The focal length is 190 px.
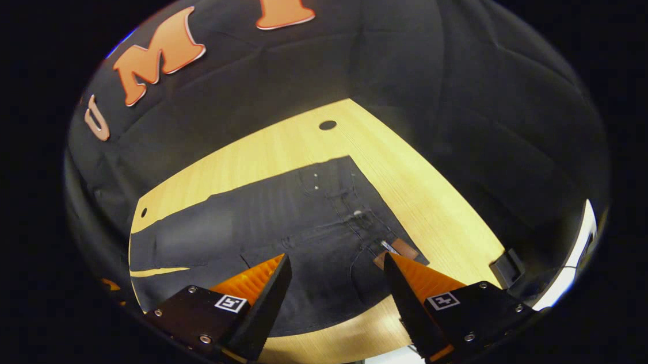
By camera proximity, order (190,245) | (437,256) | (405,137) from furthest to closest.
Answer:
(405,137)
(190,245)
(437,256)

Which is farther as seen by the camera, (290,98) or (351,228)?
(290,98)

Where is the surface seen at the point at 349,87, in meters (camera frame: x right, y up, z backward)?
(0.086, 0.374, -0.560)

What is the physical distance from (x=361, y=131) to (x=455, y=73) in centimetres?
38.6

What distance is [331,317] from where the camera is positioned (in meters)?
0.21

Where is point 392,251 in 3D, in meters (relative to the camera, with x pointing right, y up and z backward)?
(0.109, -0.128, -0.264)

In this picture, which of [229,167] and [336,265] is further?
[229,167]

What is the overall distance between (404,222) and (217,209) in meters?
0.41

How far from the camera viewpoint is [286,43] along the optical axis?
0.36 meters

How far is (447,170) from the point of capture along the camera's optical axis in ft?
2.17

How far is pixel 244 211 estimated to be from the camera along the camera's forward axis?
0.37 meters

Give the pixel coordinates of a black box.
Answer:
(507,267)

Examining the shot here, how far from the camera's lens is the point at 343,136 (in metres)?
0.49

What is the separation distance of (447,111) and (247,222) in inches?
27.69

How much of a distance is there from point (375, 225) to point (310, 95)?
1.608 ft

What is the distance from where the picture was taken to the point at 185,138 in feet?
1.55

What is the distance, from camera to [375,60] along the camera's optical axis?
1.517 ft

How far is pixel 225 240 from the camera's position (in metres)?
0.33
